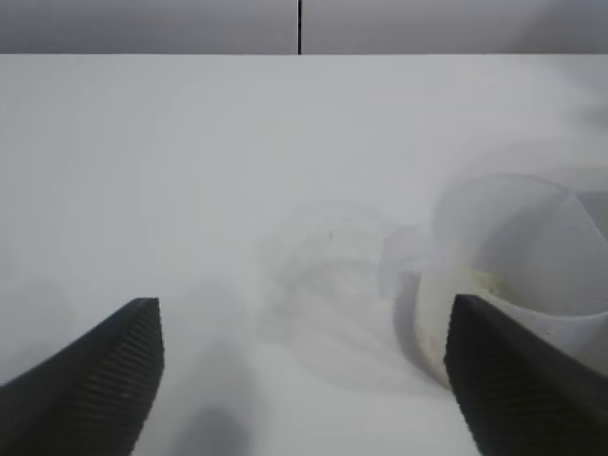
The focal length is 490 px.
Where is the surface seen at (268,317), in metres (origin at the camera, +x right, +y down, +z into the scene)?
(-0.021, 0.052, 0.241)

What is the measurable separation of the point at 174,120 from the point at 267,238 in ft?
0.466

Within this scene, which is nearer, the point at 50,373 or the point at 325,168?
the point at 50,373

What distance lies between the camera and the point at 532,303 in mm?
257

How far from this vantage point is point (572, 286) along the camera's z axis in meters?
0.263

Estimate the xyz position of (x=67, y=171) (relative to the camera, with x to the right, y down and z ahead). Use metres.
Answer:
(-0.156, -0.026, 0.315)

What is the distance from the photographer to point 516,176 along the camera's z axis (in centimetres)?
32.4

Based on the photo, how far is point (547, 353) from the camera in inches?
3.53

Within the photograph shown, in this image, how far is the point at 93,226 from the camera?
28.0 cm

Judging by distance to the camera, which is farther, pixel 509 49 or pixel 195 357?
pixel 509 49

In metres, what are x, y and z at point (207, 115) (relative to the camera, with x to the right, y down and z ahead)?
(-0.077, -0.073, 0.367)

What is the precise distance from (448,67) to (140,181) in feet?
0.936

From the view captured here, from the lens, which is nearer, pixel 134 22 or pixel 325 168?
pixel 325 168

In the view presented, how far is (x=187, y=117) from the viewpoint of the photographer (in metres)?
0.364

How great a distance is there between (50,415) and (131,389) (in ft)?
0.104

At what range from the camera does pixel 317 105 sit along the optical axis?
381mm

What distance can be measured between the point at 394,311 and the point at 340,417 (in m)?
0.059

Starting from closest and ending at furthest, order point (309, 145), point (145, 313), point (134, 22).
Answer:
1. point (145, 313)
2. point (309, 145)
3. point (134, 22)

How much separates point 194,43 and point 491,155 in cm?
31.1

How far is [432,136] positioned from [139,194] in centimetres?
20.5

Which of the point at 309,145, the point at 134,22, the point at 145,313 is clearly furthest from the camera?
the point at 134,22

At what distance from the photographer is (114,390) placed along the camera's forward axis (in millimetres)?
95

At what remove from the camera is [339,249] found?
26.8cm
